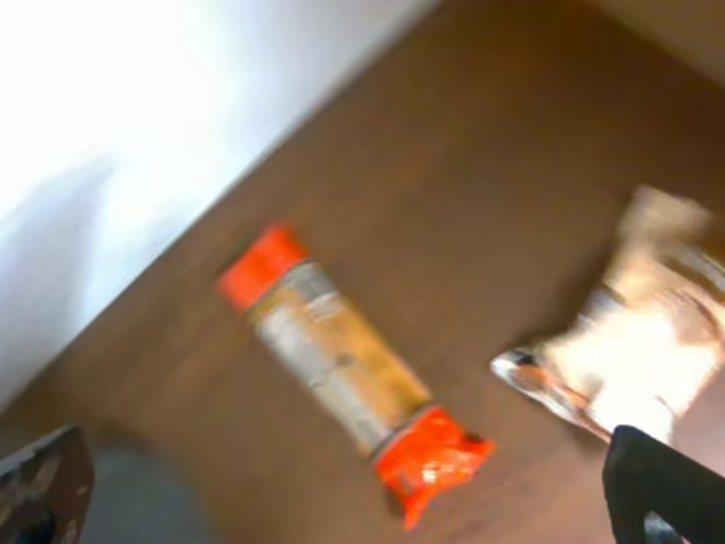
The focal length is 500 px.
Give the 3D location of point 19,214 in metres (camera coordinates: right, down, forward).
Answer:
(-0.285, -0.047, 0.401)

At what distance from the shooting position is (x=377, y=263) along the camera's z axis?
0.491 meters

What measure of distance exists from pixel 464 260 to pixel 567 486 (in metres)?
0.210

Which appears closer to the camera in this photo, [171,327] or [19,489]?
[19,489]

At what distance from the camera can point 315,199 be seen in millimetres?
526

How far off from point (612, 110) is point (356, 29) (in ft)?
0.877

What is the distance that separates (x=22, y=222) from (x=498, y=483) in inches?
18.04

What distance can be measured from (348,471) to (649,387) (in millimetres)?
260

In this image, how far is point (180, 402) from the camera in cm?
50.6

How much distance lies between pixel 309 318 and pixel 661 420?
29.4 centimetres

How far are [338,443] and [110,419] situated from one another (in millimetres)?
253

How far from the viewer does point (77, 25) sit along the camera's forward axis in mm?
325

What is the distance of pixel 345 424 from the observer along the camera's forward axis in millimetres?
438

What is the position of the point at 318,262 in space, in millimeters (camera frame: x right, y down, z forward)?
(-45, -10, 507)

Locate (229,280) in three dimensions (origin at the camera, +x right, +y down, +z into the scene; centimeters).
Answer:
(-13.4, 0.8, 49.6)

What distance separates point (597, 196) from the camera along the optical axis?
1.502 ft

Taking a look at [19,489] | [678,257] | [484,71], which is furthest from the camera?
[484,71]

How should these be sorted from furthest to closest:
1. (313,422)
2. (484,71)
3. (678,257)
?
(484,71)
(313,422)
(678,257)

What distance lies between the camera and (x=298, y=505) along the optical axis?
0.454m

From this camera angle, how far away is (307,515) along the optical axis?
450 mm

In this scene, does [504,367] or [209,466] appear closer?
[504,367]

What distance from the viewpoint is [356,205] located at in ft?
1.680
